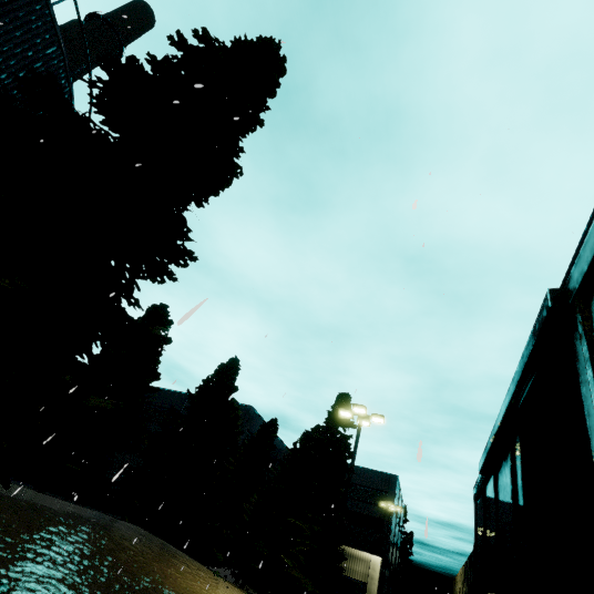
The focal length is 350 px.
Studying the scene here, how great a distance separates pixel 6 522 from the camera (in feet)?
34.4

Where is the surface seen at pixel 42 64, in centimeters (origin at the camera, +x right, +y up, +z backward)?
(-805, 735, -1159)

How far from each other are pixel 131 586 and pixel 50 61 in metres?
16.5

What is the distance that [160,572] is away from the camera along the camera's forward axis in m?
13.7

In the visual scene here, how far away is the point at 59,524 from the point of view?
42.5 ft

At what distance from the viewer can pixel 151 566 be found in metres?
13.8

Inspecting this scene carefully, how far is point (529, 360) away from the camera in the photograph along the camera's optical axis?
10.6 feet

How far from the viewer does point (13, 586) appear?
23.1 ft

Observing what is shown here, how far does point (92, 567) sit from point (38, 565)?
2233mm

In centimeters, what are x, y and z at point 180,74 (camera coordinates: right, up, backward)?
(-316, 602, -981)

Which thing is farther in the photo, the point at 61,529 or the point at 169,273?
the point at 61,529

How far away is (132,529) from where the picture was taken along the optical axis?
1971 centimetres

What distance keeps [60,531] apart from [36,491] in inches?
436

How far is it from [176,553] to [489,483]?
20399mm

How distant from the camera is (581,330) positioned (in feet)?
7.72

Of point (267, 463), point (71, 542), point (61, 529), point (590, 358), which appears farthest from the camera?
point (267, 463)

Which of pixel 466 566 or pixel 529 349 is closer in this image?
pixel 529 349

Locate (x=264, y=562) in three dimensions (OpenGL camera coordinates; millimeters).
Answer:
(-2018, -16542, -21843)

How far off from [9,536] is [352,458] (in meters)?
13.7

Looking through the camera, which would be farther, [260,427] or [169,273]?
[260,427]

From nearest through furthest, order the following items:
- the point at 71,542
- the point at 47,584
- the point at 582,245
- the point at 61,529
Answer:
the point at 582,245
the point at 47,584
the point at 71,542
the point at 61,529

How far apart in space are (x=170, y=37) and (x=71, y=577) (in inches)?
587

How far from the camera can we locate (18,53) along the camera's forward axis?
422 inches
